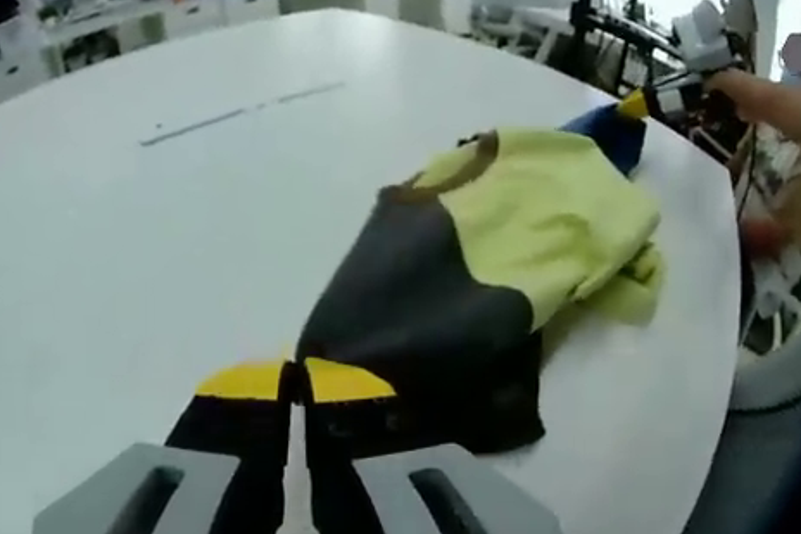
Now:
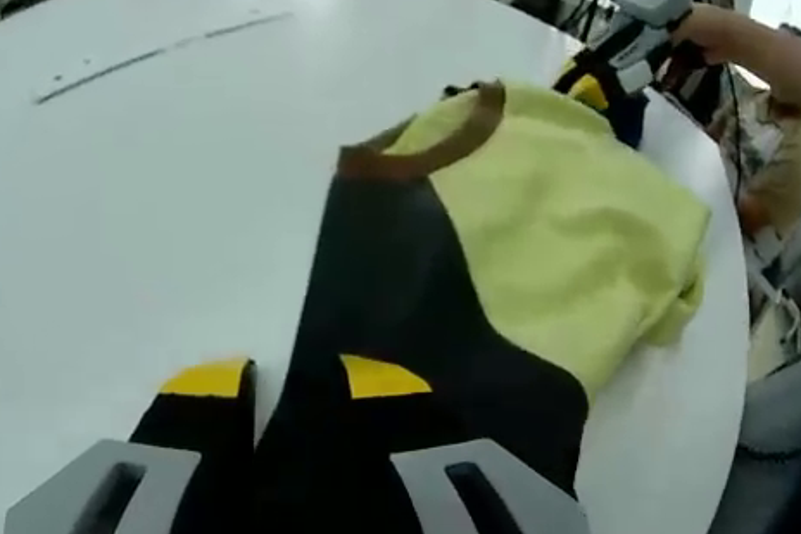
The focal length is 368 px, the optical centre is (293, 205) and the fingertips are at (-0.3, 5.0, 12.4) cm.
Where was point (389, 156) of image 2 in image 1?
[414, 189]
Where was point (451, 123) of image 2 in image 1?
[458, 164]
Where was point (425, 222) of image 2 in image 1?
[436, 232]
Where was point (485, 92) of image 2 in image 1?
[483, 141]
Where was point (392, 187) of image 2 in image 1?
[409, 206]
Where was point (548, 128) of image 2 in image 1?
[532, 160]
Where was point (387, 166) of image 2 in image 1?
[409, 195]
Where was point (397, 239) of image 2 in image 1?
[416, 243]
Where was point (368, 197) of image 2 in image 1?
[391, 217]
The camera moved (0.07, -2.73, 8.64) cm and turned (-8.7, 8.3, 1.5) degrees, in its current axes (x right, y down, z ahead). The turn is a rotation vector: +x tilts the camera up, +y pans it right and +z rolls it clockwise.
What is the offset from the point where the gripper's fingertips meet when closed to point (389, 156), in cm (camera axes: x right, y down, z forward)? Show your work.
In image 1: (414, 189)
Lens distortion: too large to triangulate
Estimated depth ≈ 18.9 cm
Right of the camera ≈ 5.1 cm
Down from the camera ≈ -2.6 cm
Offset = (right, down, depth) − fingertips = (5.1, -2.6, 18.9) − (-0.3, 5.0, 12.4) = (5.4, -7.6, 6.5) cm
Between the fingers? no
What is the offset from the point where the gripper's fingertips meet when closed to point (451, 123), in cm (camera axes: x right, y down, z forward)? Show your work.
In image 1: (458, 164)
Lens distortion: too large to triangulate
Estimated depth ≈ 19.8 cm
Right of the camera ≈ 9.3 cm
Down from the camera ≈ -4.8 cm
Offset = (right, down, depth) − fingertips = (9.3, -4.8, 19.8) − (-0.3, 5.0, 12.4) = (9.6, -9.8, 7.4) cm
Between the fingers? no
